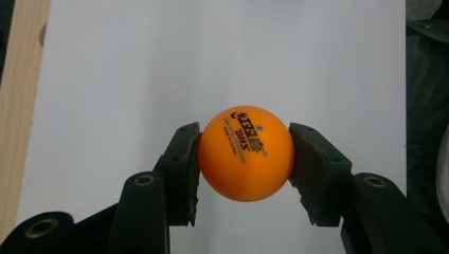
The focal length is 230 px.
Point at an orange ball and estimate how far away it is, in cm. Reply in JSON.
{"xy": [245, 148], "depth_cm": 6.9}
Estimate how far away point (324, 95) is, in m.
0.28
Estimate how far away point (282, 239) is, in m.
0.27
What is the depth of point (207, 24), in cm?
31.3
